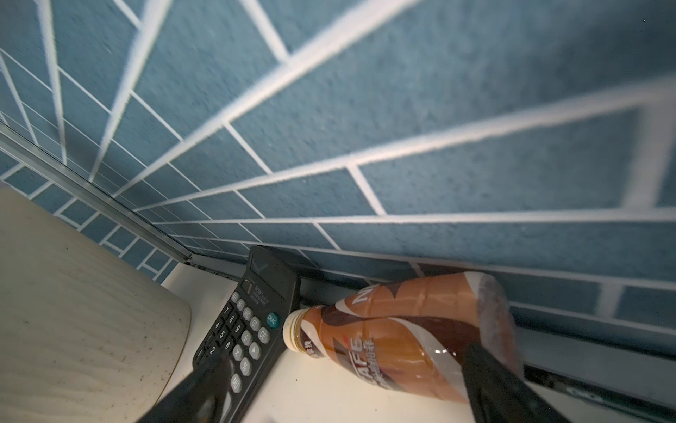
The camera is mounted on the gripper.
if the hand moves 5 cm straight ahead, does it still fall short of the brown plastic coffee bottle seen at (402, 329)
no

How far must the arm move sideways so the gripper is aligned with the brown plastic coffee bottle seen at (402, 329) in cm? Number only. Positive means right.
+3.0

